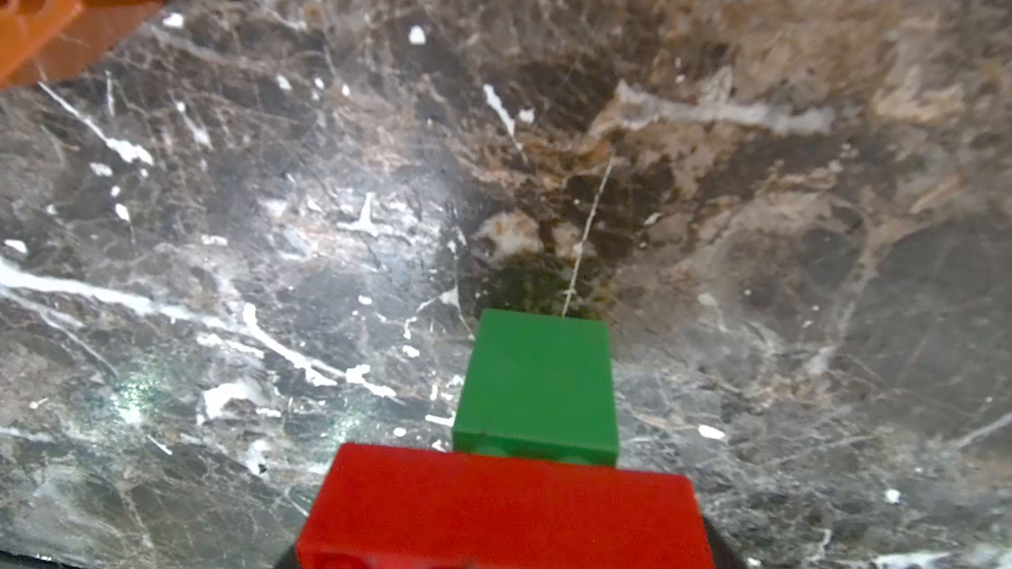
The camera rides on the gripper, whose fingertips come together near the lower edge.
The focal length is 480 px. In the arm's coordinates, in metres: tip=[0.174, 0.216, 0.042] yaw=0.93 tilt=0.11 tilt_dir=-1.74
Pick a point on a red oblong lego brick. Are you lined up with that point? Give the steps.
Red oblong lego brick: at (504, 512)
Going straight down, the gripper lands at: (510, 545)
Gap right in the image ≈ 0.000 m
Gap up in the image ≈ 0.022 m
Image right, in the arm's axes = (cos(yaw), sin(yaw)) = (cos(0.93), sin(0.93)) = (0.598, 0.802)
Image up, in the arm's axes = (-sin(yaw), cos(yaw)) = (-0.802, 0.598)
Move = gap right * image right + gap up * image up = 0.000 * (0.598, 0.802) + 0.022 * (-0.802, 0.598) = (-0.018, 0.013) m
New position = tip + move = (0.174, 0.216) + (-0.018, 0.013) = (0.156, 0.229) m
Distance to move = sqrt((-0.018)^2 + 0.013^2) = 0.022 m
Lined up (within 0.02 m)? 0.022 >= 0.02, so no
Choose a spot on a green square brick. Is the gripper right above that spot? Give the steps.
Green square brick: at (539, 387)
Going straight down, the gripper lands at: (510, 545)
Gap right in the image ≈ 0.004 m
Gap up in the image ≈ 0.023 m
Image right, in the arm's axes = (cos(yaw), sin(yaw)) = (cos(0.93), sin(0.93)) = (0.598, 0.802)
Image up, in the arm's axes = (-sin(yaw), cos(yaw)) = (-0.802, 0.598)
Move = gap right * image right + gap up * image up = 0.004 * (0.598, 0.802) + 0.023 * (-0.802, 0.598) = (-0.016, 0.017) m
New position = tip + move = (0.174, 0.216) + (-0.016, 0.017) = (0.158, 0.233) m
Distance to move = sqrt((-0.016)^2 + 0.017^2) = 0.023 m
Lined up (within 0.02 m)? 0.023 >= 0.02, so no
